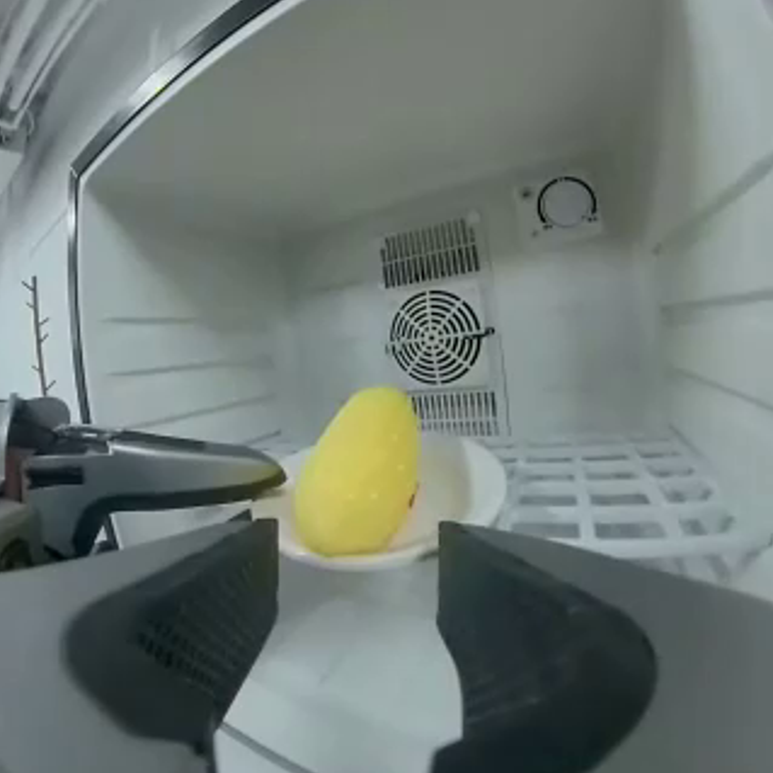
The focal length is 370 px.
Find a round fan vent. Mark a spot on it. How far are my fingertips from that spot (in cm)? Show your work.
Where the fingertips would meet: at (333, 511), depth ~ 10.7 cm
Round fan vent: at (437, 335), depth ~ 30.9 cm
Forward = object depth - fingertip depth = 30.9 - 10.7 = 20.2 cm
Right of the fingertips ~ 7.6 cm
Down from the fingertips ~ -5.6 cm
Straight-line distance = sqrt(forward**2 + right**2 + down**2) = sqrt(20.2**2 + 7.6**2 + (-5.6)**2) = 22.3 cm
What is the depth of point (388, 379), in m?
0.337
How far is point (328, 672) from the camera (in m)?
0.228
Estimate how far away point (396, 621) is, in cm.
28.1
